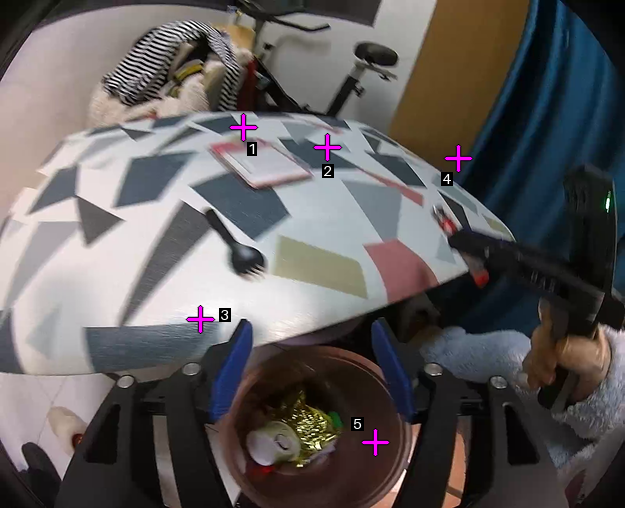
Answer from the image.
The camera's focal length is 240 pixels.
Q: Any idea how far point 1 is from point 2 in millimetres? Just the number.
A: 186
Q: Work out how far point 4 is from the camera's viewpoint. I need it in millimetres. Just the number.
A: 659
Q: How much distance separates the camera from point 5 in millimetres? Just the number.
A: 334
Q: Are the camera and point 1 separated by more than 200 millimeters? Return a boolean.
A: True
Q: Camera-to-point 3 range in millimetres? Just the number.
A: 159
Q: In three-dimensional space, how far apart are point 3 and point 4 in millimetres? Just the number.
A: 866
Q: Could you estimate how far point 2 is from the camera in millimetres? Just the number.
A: 438
